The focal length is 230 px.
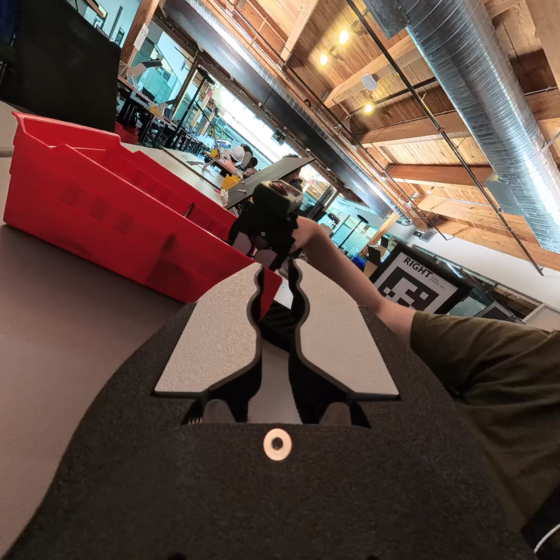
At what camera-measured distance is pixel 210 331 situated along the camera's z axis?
8.1cm

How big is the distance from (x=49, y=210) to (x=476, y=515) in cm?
33.2

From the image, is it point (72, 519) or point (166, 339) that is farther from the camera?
point (166, 339)

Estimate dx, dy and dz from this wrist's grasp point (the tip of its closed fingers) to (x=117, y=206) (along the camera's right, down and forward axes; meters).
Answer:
(-0.158, -0.064, 0.087)

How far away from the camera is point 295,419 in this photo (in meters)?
0.265

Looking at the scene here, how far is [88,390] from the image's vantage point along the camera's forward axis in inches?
6.28

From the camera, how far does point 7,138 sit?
361 mm

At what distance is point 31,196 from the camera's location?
216 millimetres

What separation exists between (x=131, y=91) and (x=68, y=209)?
14.883 ft

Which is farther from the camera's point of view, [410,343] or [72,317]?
[410,343]

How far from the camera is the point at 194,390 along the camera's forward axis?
6.3 centimetres

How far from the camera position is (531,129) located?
86.32 inches

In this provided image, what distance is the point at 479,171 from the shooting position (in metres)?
4.064

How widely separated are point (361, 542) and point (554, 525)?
0.414 metres

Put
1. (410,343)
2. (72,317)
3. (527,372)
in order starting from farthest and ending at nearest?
(410,343)
(527,372)
(72,317)

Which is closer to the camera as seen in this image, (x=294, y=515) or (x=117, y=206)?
(x=294, y=515)

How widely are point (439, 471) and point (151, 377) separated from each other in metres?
0.073

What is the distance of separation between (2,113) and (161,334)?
0.652m

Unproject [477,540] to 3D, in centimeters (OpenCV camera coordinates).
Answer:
(3.2, 4.3, 3.8)

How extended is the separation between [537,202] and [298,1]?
179.49 inches

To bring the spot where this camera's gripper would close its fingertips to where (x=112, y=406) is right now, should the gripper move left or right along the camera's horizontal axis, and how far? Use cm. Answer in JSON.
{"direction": "left", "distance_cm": 4.1}

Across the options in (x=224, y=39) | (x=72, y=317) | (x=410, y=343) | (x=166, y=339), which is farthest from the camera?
(x=224, y=39)

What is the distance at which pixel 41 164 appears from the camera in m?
0.204

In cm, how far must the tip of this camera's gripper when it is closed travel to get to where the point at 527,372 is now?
41.6

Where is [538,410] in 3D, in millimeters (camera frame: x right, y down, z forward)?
(333, 168, 302)

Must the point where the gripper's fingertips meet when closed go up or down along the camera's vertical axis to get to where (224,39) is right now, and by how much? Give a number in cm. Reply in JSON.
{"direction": "up", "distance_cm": 492.5}

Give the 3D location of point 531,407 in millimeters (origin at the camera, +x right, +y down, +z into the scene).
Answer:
(327, 166, 305)
